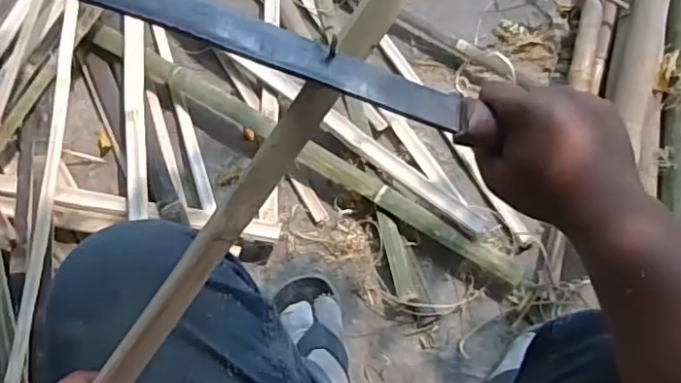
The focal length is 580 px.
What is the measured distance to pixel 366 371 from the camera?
0.810 meters

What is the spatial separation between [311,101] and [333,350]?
1.473ft

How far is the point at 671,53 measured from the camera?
903mm

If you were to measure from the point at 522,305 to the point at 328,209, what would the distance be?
31.2 centimetres

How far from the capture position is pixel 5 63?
0.920 metres

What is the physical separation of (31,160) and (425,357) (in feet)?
2.116

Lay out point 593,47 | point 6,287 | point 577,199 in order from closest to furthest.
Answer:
point 577,199 < point 6,287 < point 593,47

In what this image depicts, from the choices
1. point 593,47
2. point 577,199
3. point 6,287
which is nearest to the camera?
point 577,199

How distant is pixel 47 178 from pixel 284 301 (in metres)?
0.389

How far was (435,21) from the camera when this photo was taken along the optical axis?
3.309ft

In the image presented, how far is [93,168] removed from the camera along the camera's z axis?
0.927m

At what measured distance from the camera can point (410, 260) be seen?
848 mm

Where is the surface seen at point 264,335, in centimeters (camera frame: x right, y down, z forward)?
(-6.1, 11.5, 46.5)

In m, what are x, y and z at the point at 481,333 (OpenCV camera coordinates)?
(0.197, 0.200, 0.820)

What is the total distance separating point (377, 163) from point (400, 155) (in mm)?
59

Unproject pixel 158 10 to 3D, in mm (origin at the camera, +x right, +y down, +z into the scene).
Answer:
(-116, -115, 371)

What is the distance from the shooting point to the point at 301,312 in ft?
2.629

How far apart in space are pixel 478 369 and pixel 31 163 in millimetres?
713

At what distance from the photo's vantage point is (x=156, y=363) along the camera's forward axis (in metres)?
0.407

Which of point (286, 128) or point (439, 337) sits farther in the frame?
point (439, 337)

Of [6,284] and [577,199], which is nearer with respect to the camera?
[577,199]

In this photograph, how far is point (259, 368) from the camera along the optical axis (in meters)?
0.452
